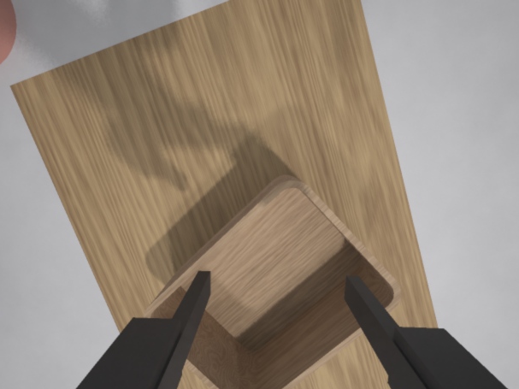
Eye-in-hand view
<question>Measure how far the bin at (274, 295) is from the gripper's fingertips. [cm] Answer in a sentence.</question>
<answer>Measured at the fingertips, my distance to the bin at (274, 295) is 13.6 cm.</answer>
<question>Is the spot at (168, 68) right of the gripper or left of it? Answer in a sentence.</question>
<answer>The spot at (168, 68) lies to the gripper's left.</answer>
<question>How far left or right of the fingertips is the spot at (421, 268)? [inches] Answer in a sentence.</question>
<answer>To be in line with the spot at (421, 268), the fingertips should slide 5.8 in right.</answer>
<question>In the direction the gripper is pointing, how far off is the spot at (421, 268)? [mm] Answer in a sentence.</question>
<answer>Counting only the direction the gripper points, the spot at (421, 268) is ahead of the jaw tips by 117 mm.</answer>
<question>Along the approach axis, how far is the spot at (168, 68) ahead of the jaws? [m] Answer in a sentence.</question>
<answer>For the fingertips to be even with the spot at (168, 68), the arm must advance 0.123 m.</answer>
